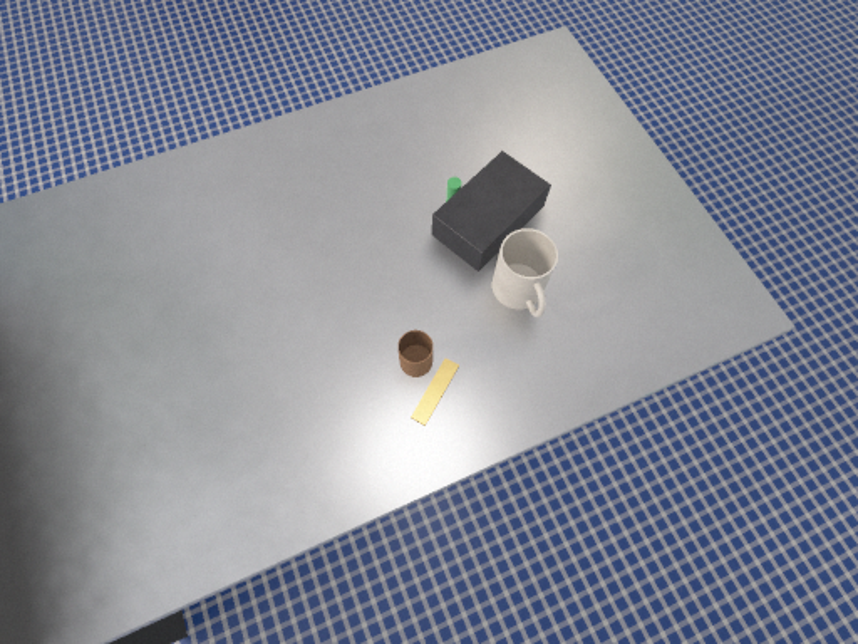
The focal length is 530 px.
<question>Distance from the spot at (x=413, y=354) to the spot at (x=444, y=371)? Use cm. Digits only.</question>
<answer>5.5</answer>
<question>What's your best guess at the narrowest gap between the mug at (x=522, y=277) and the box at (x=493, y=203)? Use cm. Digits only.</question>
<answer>2.1</answer>
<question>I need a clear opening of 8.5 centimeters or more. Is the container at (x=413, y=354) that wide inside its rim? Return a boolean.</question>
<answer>False</answer>
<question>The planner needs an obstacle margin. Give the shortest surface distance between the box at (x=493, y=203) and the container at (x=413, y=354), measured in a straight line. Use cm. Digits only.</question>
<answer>15.8</answer>
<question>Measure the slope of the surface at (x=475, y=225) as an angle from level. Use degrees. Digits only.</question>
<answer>0</answer>
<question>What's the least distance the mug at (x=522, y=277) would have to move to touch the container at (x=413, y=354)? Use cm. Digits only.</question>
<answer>14.0</answer>
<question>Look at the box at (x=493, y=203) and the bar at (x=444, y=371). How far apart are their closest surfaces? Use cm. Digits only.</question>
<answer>16.1</answer>
